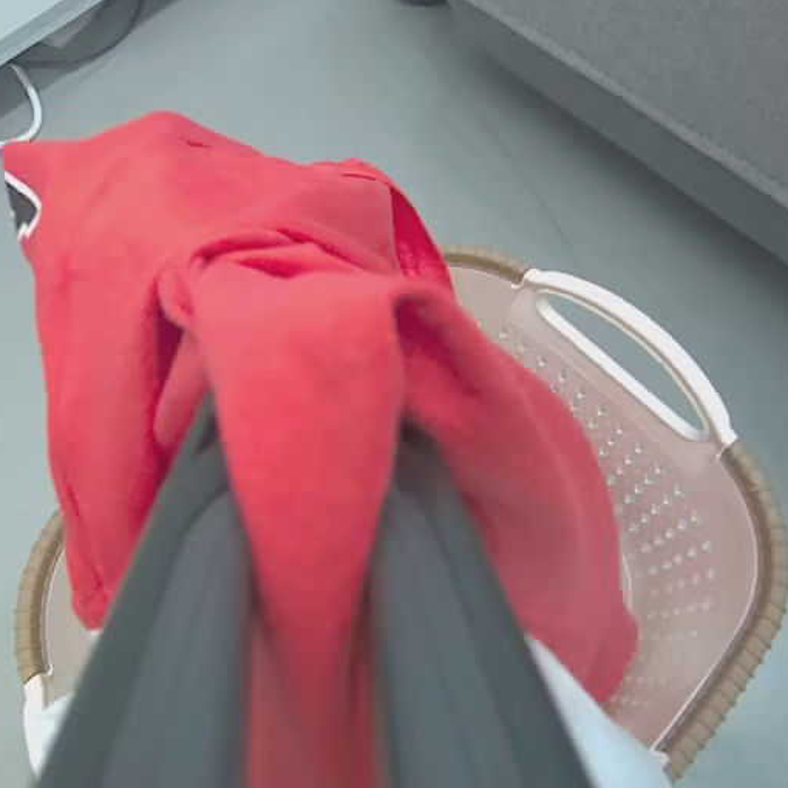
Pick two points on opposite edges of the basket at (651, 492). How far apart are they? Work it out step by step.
Actual size ~ 17.6 cm
Edge pixels: (574, 278), (729, 710)
Apparent size = sqrt((729 - 574)**2 + (710 - 278)**2) = 459 px
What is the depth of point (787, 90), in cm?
36.1
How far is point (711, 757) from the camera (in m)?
0.382
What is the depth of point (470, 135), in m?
0.610
